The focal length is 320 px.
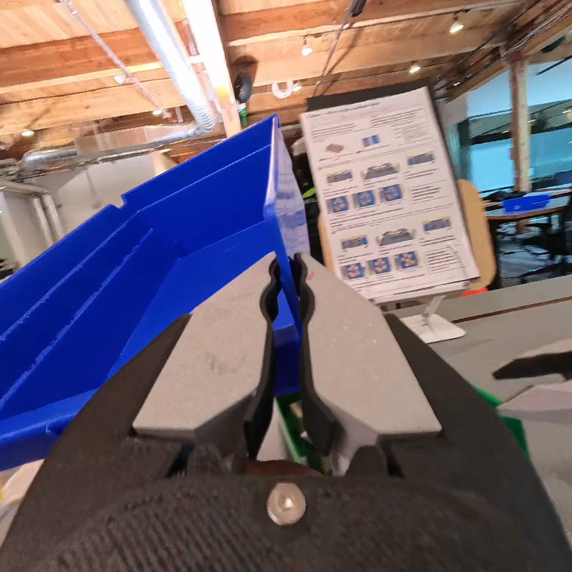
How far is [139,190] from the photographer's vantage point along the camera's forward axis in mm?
351

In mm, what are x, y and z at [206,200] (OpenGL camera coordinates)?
(-90, 97, -358)

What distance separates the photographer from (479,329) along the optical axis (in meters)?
0.712

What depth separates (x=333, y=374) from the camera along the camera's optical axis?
7.6 cm

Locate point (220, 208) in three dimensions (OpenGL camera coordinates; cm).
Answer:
(-7.4, 9.0, -36.3)

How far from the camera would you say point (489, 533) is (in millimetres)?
47

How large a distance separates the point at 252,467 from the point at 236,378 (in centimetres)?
13.3

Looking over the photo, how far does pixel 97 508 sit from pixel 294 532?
0.108ft

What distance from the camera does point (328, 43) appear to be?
4.674 metres

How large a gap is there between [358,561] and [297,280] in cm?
9.2

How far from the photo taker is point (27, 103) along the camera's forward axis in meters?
4.763

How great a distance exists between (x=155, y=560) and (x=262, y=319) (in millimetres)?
57

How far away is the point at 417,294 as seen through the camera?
640mm

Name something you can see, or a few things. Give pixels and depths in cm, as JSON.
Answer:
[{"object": "blue bin", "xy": [116, 272], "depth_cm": 29.2}]

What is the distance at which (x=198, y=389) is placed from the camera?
73 millimetres
